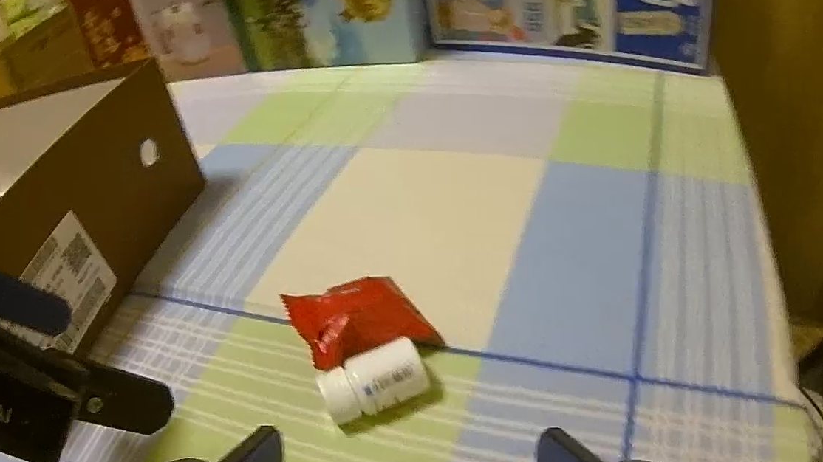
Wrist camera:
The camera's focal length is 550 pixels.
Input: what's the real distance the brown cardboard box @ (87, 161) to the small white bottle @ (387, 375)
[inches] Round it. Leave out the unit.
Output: 9
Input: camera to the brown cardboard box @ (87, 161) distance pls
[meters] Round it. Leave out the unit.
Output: 0.29
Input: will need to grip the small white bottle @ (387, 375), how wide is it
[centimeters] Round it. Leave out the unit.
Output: 3
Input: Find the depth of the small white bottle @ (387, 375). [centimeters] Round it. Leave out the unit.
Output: 24
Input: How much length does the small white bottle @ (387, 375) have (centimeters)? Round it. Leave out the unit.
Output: 5
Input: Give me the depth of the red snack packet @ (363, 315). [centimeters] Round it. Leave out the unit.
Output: 26
